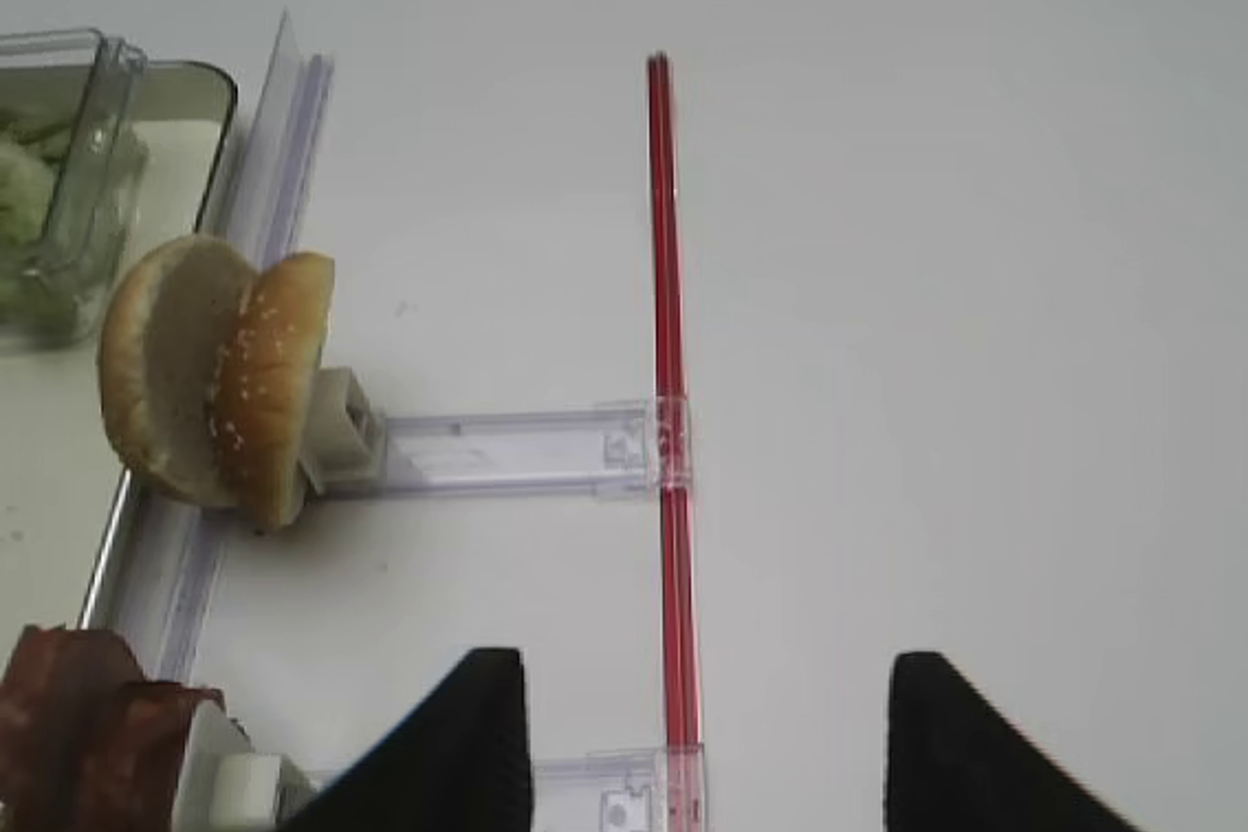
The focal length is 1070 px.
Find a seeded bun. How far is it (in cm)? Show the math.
Location: (267, 366)
Edges: (248, 511), (282, 262)
Size in pixels = √((282 - 248)² + (511 - 262)²) = 251 px
True size ≈ 7.9 cm
Depth = focal length × true size / size in pixels = 1070 × 7.9 / 251 = 33.7 cm
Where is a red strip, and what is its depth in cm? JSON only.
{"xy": [676, 575], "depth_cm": 37.5}
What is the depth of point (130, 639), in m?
0.359
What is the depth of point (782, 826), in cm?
32.9
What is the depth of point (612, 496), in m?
0.393
